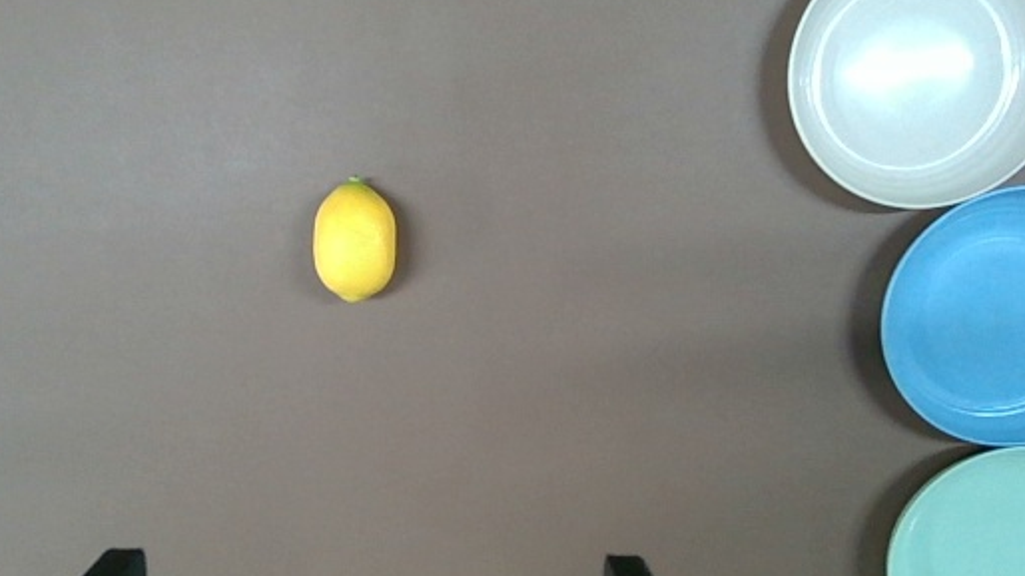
### Determine the length of the lemon. Give it in millimetres.
93 mm.

